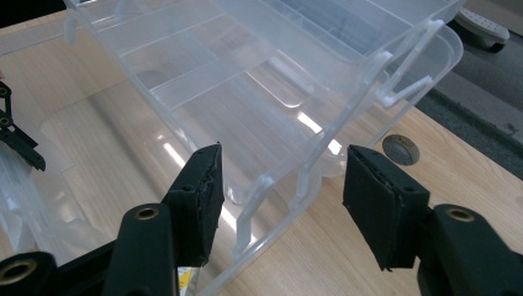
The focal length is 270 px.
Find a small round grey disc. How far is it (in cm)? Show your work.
Pixel: (400, 149)
Endpoints: (382, 140), (418, 159)
Size in pixels = sqrt((418 - 382)**2 + (159 - 140)**2) = 41 px
True size ~ 5.1 cm
Distance = focal length * true size / size in pixels = 270 * 5.1 / 41 = 33.6 cm
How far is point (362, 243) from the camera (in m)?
0.282
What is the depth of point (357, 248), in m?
0.279
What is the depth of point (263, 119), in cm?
36.0
